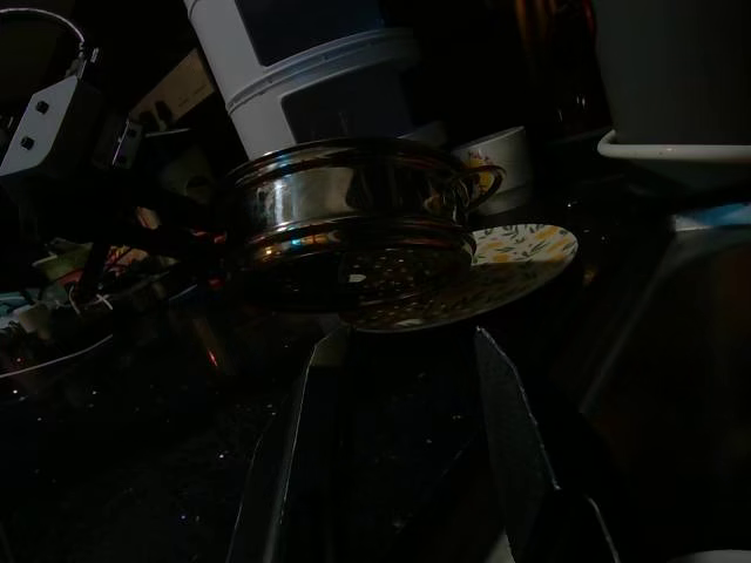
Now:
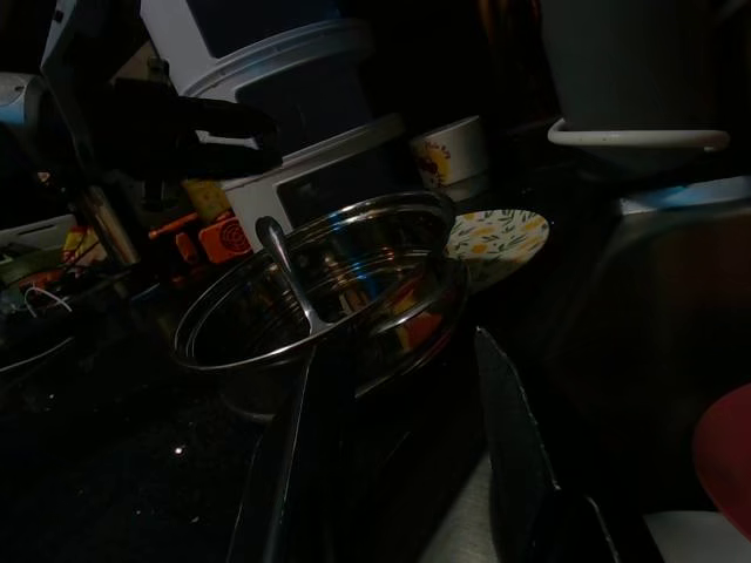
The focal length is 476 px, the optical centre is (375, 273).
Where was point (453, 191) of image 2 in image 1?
[494, 203]
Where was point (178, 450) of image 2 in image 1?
[221, 456]
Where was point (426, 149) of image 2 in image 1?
[469, 159]
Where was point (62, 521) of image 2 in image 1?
[108, 520]
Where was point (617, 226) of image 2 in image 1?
[671, 243]
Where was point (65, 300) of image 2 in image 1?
[106, 298]
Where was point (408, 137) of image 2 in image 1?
[451, 147]
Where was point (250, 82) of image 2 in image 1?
[296, 90]
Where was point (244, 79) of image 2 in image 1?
[291, 86]
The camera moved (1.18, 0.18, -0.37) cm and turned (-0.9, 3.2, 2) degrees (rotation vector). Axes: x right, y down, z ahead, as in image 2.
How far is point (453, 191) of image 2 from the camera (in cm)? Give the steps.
In image 1: (494, 203)
Lens distortion: small
Corrected for the turn = (494, 203) rotated by (0.9, -3.2, -2) degrees = (464, 193)
Disparity in x = 464 - 453 = 11 px
Pixels from centre = 464 - 375 = 89 px
Depth = (focal length * move right - pixels from centre * move ahead) / disparity = (476 * 1.18 - 89 * (-0.37)) / 11 = (561.68 - (-32.93)) / 11 = 594.61 / 11 = 54.1 cm
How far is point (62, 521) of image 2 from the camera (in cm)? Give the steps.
In image 1: (108, 520)
Lens distortion: small
Corrected for the turn = (108, 520) rotated by (0.9, -3.2, -2) degrees = (83, 528)
Disparity in x = 83 - 62 = 21 px
Pixels from centre = 83 - 375 = -292 px
Depth = (focal length * move right - pixels from centre * move ahead) / disparity = (476 * 1.18 - (-292) * (-0.37)) / 21 = (561.68 - 108.04) / 21 = 453.64 / 21 = 21.6 cm
